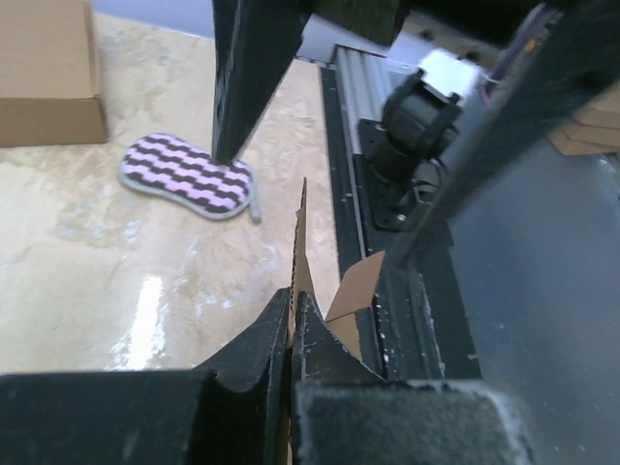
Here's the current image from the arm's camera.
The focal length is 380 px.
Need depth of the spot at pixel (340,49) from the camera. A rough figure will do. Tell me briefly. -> Roughly 68 cm from the viewpoint.
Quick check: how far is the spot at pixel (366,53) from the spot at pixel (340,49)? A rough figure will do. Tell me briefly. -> ~5 cm
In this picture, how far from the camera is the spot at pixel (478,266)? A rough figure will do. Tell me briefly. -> Looks like 49 cm.
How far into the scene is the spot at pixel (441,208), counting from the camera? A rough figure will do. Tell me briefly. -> Approximately 12 cm.
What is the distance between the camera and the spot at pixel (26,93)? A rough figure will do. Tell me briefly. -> Close to 37 cm.
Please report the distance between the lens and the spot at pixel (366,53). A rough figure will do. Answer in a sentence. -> It's 70 cm away.
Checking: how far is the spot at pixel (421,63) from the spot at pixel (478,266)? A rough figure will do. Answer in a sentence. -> That's roughly 26 cm.
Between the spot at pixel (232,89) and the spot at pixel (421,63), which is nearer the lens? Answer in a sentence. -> Pretty sure it's the spot at pixel (232,89).
